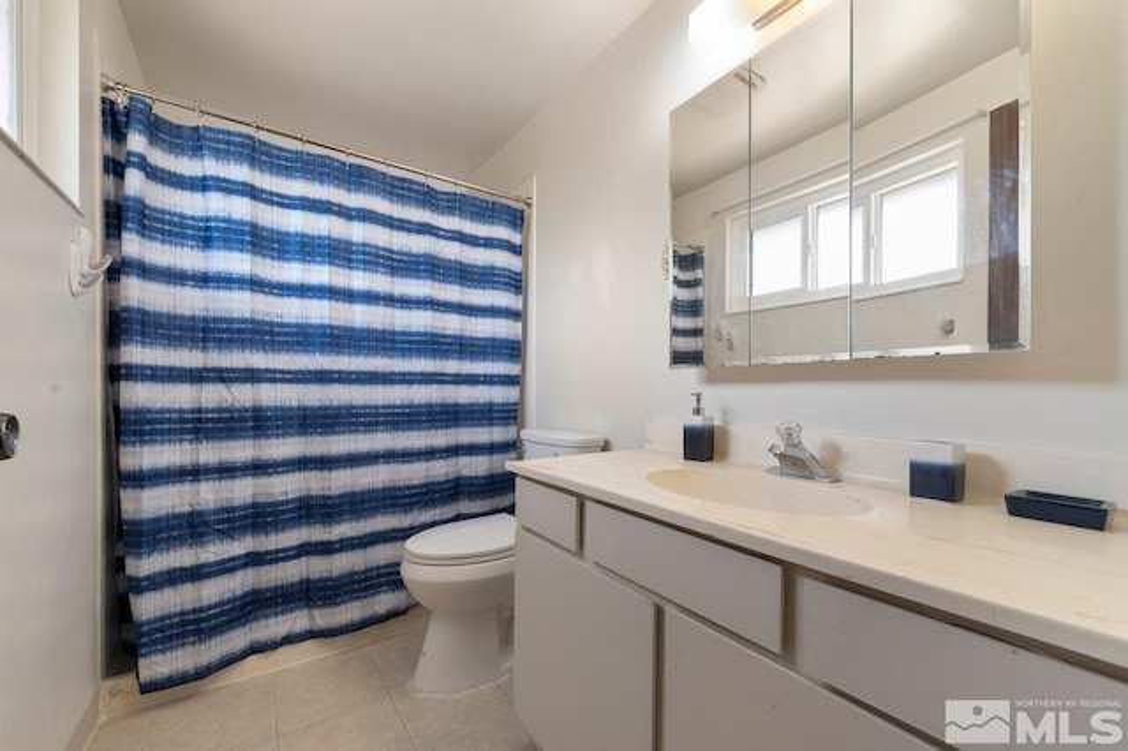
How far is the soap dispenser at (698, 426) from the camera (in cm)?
125.1
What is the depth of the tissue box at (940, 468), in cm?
81.0
